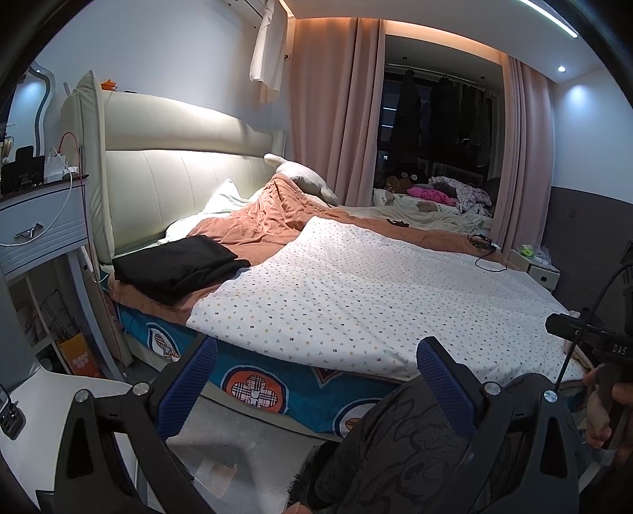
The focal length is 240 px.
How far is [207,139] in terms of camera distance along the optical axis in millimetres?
1087

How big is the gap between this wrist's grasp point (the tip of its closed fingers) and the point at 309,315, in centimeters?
37.3

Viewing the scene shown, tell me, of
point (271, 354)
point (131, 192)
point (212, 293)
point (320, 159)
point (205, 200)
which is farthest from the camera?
point (320, 159)

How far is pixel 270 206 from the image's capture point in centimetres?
119.5

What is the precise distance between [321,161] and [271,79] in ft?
2.552

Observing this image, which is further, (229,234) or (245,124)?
(245,124)

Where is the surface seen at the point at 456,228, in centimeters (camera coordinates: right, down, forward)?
(86.4, -22.9, 129.6)

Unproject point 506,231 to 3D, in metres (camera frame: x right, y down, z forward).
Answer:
(1.620, -0.291, 1.578)

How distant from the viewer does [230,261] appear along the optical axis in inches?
25.19

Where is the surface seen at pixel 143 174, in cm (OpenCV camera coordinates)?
(-66.1, -35.4, 71.4)

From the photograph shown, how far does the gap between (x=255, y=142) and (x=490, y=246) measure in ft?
5.410

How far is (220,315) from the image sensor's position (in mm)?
455

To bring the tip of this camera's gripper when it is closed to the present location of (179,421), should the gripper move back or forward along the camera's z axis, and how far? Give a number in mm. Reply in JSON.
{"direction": "back", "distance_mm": 68}

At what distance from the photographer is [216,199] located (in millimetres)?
1154

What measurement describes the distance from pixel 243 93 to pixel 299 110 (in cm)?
51.9

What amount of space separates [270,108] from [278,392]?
206.6 centimetres

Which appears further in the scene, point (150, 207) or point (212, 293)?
point (150, 207)

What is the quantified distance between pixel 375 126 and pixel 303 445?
1966 mm

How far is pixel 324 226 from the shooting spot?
113.4cm

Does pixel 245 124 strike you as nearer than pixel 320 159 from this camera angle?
Yes

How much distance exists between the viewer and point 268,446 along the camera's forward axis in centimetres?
57.2

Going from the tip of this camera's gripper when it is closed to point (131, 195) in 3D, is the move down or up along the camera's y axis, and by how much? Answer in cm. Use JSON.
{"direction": "up", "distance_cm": 29.5}

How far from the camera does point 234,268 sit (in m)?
0.639

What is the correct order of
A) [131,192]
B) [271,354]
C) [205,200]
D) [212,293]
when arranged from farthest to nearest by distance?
[205,200]
[131,192]
[212,293]
[271,354]

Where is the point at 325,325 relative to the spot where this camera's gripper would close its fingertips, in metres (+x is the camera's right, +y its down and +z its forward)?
(0.020, 0.082, 0.339)

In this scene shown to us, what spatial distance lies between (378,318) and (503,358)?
1.045 ft

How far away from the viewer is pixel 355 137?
1.683 meters
